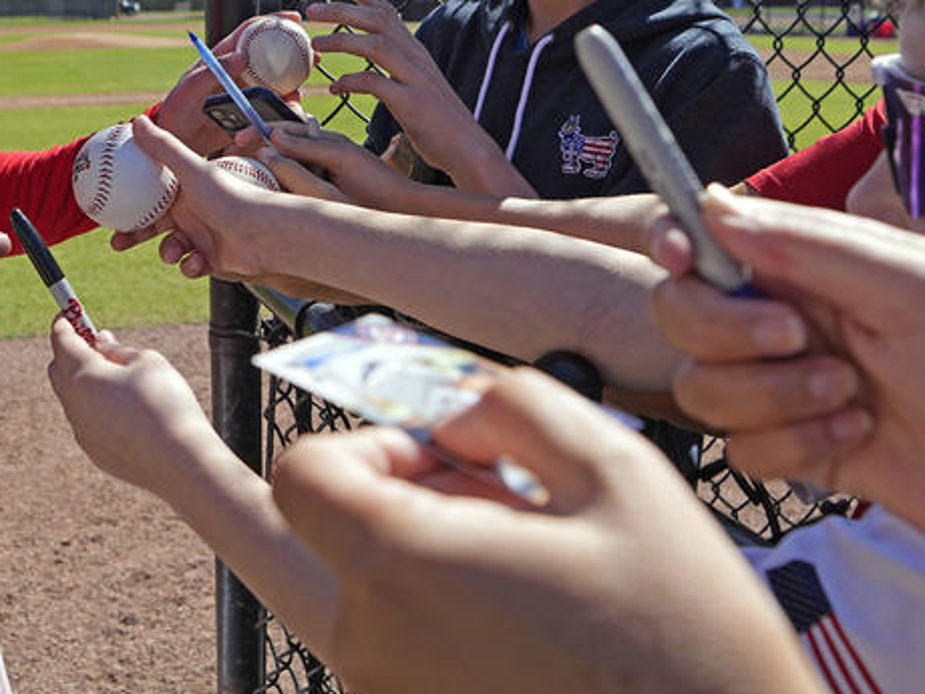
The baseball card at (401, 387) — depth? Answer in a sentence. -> Its depth is about 31.6 centimetres.
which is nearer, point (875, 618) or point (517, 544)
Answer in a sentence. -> Point (517, 544) is closer.
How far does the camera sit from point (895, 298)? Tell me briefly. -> About 29.3 centimetres.
